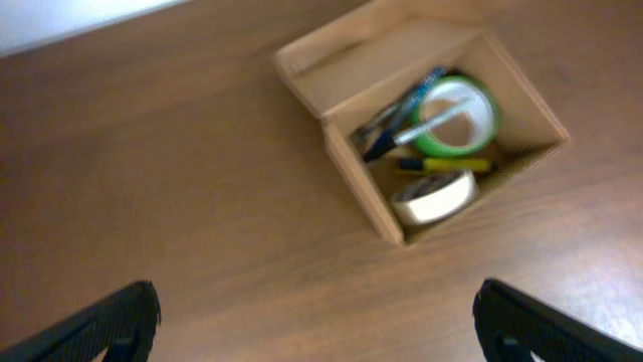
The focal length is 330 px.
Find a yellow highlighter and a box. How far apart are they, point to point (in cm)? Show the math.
Yellow highlighter: pixel (425, 166), depth: about 39.0 cm
Box: pixel (349, 61), depth: about 39.9 cm
Offset across the image: about 15.7 cm
Depth offset = 39.9 - 39.0 = 0.9 cm
Distance = sqrt(offset across the image^2 + depth offset^2) = sqrt(15.7^2 + 0.9^2) = 15.7 cm
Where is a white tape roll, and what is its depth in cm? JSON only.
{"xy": [438, 195], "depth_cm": 31.8}
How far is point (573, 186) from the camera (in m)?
0.40
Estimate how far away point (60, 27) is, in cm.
45.1
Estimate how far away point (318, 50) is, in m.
0.44
